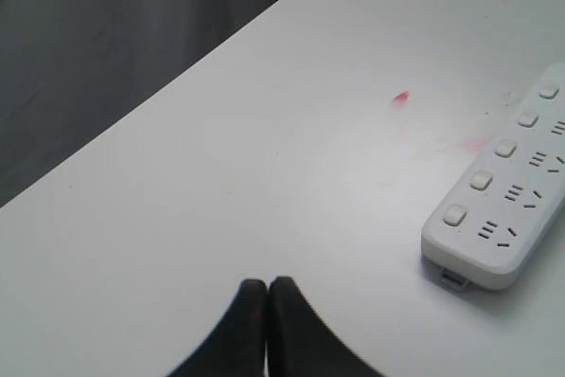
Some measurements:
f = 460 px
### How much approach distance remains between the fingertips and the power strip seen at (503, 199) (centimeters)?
24.1 cm forward.

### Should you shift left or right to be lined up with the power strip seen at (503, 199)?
The power strip seen at (503, 199)? right.

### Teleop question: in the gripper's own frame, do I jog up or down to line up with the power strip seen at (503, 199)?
Go down.

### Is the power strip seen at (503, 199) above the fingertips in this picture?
Yes.

